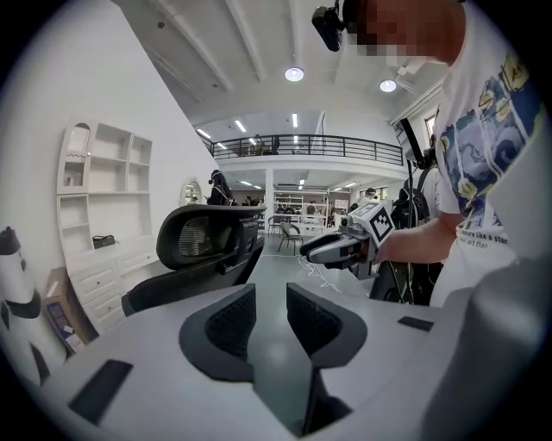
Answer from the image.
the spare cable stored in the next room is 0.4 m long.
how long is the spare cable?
0.4 m
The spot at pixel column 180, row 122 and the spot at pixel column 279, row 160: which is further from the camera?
The spot at pixel column 279, row 160 is the more distant one.
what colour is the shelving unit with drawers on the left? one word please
white
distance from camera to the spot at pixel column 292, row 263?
Approximately 231.2 cm.
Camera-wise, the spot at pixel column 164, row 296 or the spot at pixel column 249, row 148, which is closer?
The nearer one is the spot at pixel column 164, row 296.
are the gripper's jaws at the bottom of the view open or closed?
open
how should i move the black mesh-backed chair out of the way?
hold it firmly by the backrest and push it slowly, checking that the way is clear.
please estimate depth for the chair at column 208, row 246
30.1 cm.
